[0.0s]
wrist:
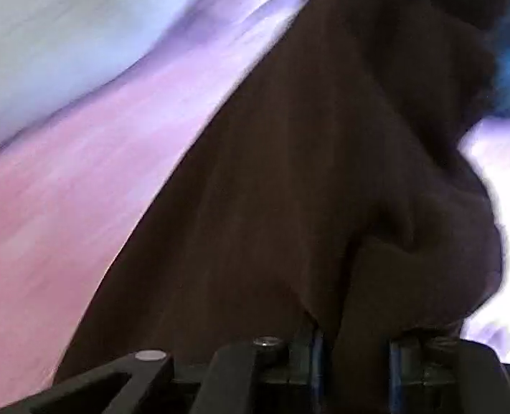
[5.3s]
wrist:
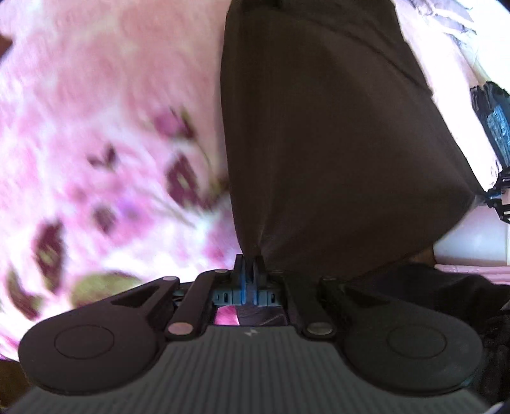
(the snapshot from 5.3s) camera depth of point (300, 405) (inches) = 1.5
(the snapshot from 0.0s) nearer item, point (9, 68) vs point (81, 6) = point (9, 68)
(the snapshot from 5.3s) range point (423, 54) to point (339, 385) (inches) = 32.7
